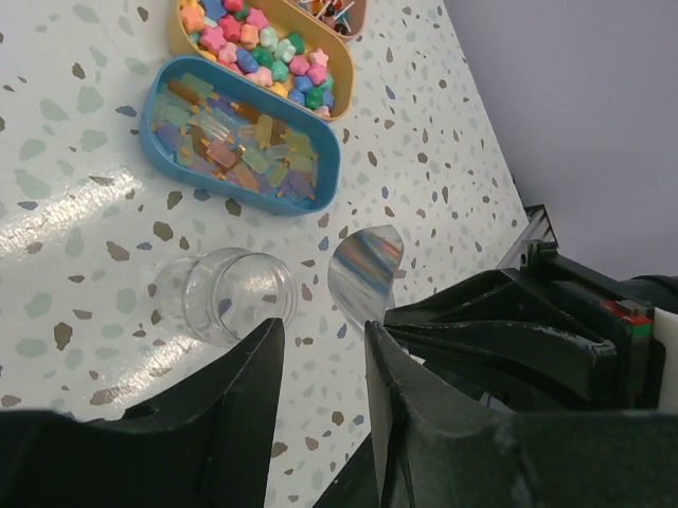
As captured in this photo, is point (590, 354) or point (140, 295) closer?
point (590, 354)

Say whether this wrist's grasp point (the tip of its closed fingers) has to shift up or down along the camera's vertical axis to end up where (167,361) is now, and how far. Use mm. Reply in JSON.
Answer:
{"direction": "down", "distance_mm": 66}

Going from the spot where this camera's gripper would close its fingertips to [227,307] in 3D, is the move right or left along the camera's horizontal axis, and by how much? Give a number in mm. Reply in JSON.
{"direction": "left", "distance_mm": 67}

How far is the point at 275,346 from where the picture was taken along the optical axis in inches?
5.05

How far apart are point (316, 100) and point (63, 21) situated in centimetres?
22.7

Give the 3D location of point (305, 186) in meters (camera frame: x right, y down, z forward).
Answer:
(-0.043, -0.076, 0.445)

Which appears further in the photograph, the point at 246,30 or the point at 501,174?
the point at 501,174

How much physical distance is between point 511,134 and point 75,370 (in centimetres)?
73.8

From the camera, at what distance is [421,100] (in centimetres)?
59.5

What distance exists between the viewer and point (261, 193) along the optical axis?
0.415 m

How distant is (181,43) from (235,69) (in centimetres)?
5.7

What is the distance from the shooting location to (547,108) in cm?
68.5

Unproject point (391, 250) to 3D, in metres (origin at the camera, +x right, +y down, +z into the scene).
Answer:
(0.026, -0.004, 0.236)

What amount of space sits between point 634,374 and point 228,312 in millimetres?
213

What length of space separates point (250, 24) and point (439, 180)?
32.8cm

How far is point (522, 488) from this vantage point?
0.098ft

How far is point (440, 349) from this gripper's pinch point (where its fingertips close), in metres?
0.086

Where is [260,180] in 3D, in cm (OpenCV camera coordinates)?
(-8.6, -7.7, 41.4)

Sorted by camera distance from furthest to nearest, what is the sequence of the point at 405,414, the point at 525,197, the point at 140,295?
1. the point at 525,197
2. the point at 140,295
3. the point at 405,414

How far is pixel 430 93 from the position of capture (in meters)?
0.610

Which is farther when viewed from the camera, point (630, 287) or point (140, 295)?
point (140, 295)

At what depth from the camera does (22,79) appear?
12.02 inches

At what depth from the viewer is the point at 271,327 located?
0.419ft

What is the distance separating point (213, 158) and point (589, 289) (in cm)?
32.6

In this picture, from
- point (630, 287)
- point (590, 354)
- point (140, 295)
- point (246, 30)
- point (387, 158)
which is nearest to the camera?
point (590, 354)

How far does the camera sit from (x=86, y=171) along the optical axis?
32.7 cm

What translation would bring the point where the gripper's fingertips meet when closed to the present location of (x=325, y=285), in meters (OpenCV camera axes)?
(-0.015, 0.007, 0.320)
